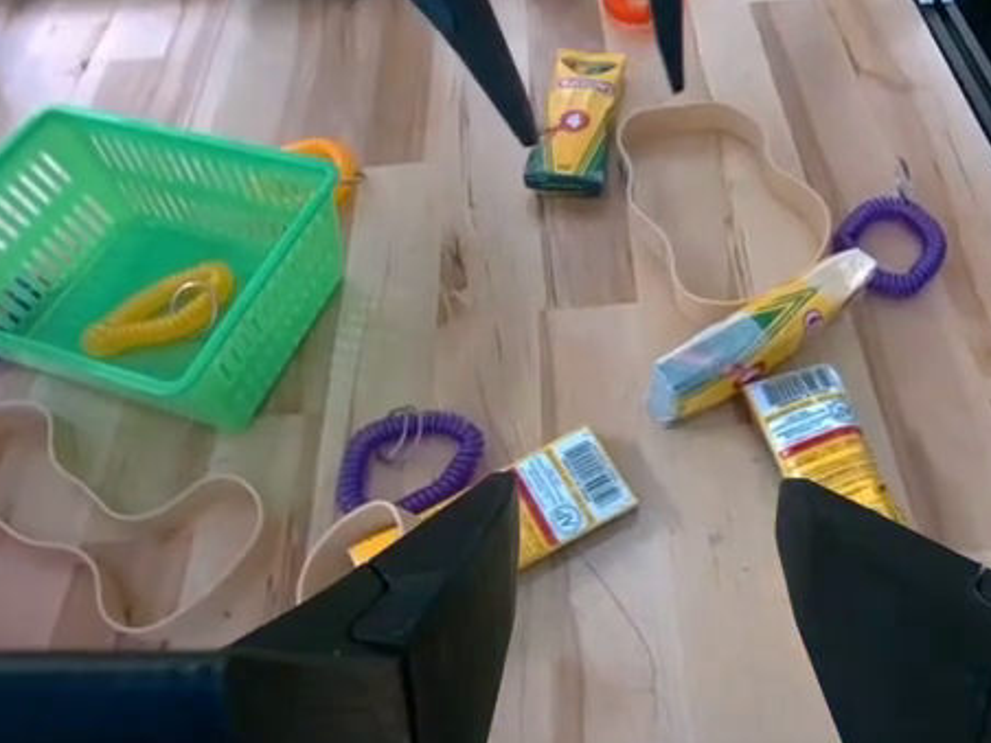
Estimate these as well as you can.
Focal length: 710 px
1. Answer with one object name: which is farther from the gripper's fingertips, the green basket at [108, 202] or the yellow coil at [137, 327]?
the green basket
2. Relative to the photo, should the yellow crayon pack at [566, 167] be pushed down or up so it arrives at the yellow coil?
down
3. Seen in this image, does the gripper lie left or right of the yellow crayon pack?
right
